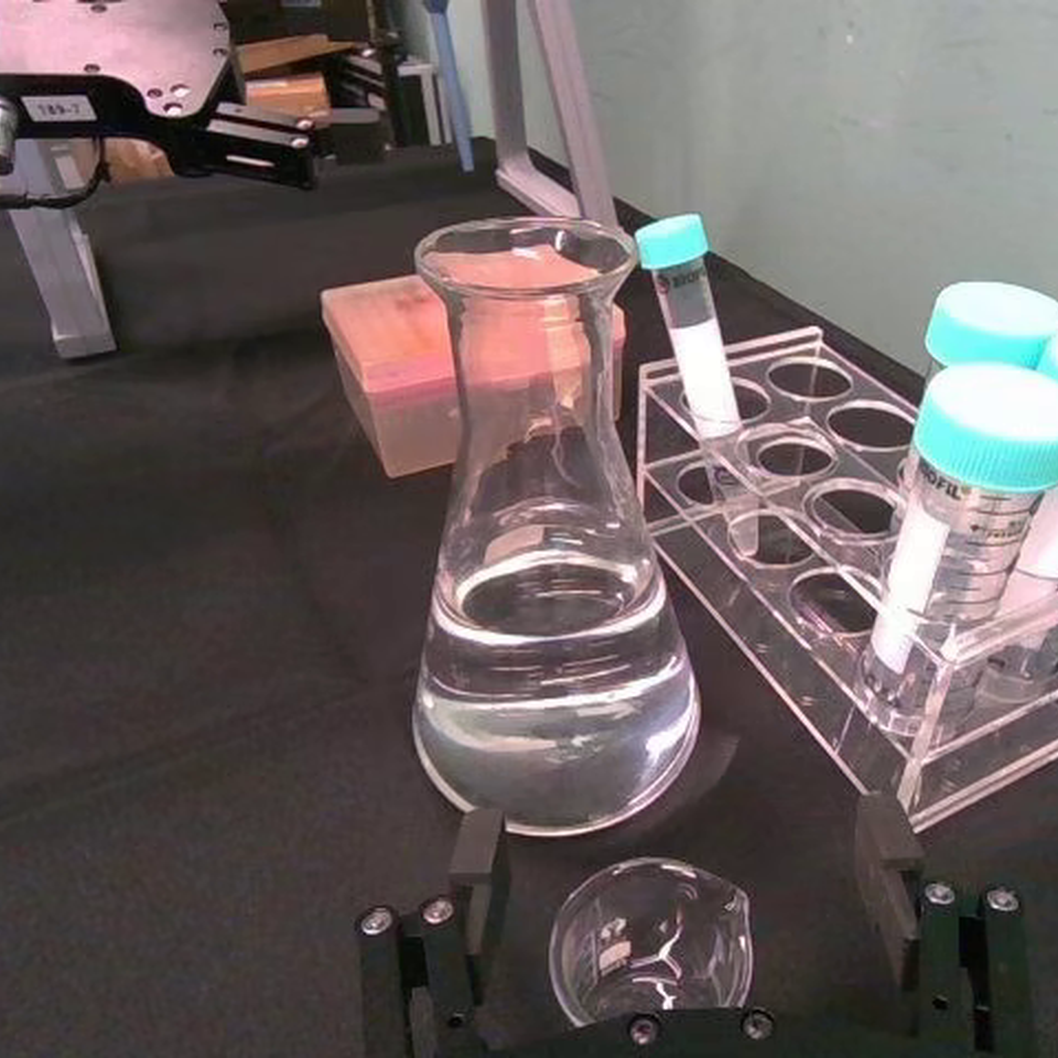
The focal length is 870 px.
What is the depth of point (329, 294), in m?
0.39
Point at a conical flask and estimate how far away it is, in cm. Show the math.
Location: (554, 695)
Endpoints: (555, 219), (555, 834)
Span in the image = 834 - 219 = 615 px
Real span ~ 15.5 cm
Depth = focal length * real span / span in the image = 870 * 15.5 / 615 = 21.9 cm
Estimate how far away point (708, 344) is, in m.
0.28
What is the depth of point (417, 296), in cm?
39.2
